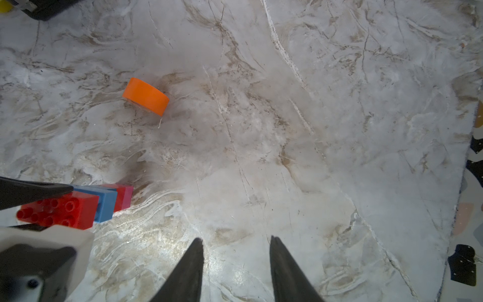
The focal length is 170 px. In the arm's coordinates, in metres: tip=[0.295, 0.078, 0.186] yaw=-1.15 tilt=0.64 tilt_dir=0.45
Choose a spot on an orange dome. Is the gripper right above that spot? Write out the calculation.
Orange dome: pixel (146, 96)
Spot straight below the gripper: (241, 205)
Offset right in the picture ≈ -0.143 m
Offset up in the picture ≈ 0.151 m
Picture right, in the arm's axes = (cos(yaw), sin(yaw)) = (cos(-1.15), sin(-1.15)) = (0.408, -0.913)
Picture up, in the arm's axes = (-sin(yaw), cos(yaw)) = (0.913, 0.408)
Move = offset right · picture right + offset up · picture up = -0.143 · (0.408, -0.913) + 0.151 · (0.913, 0.408) = (0.080, 0.192) m
Goal = tip + move = (0.295, 0.078) + (0.080, 0.192) = (0.375, 0.270) m
Distance to move = √(0.080² + 0.192²) = 0.208 m
Lined up (within 0.02 m)? 0.208 ≥ 0.02, so no
